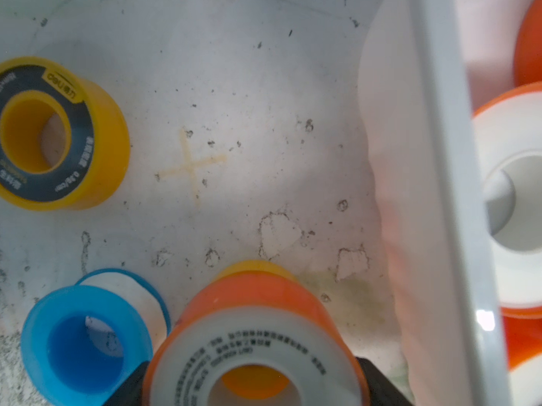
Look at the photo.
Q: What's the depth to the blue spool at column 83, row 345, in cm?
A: Around 11 cm.
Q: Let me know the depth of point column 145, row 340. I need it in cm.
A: Around 10 cm.
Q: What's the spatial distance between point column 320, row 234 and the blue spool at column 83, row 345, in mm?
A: Around 119 mm.
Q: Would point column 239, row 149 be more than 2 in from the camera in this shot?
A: Yes.
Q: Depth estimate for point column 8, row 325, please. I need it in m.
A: Around 0.11 m.
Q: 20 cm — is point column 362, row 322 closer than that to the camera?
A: Yes.
